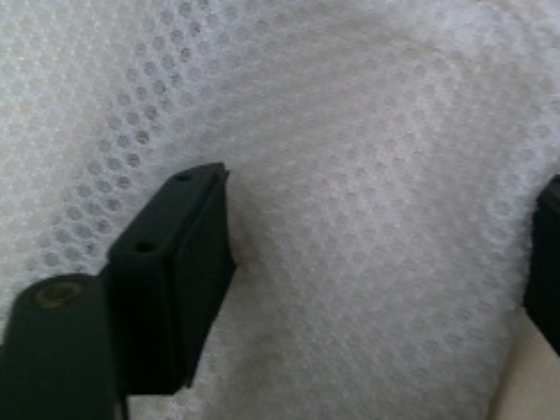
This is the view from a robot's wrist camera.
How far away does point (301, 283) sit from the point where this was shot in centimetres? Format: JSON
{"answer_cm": 10.1}
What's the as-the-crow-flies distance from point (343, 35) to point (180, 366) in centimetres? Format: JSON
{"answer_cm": 6.9}
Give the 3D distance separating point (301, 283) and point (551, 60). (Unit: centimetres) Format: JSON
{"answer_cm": 6.4}
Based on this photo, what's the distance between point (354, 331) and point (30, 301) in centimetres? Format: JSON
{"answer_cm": 5.6}
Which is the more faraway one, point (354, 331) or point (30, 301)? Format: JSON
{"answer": "point (354, 331)"}
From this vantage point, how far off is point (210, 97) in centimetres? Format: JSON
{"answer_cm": 10.5}
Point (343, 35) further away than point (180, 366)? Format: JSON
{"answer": true}
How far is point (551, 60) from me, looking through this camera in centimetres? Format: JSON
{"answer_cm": 8.7}
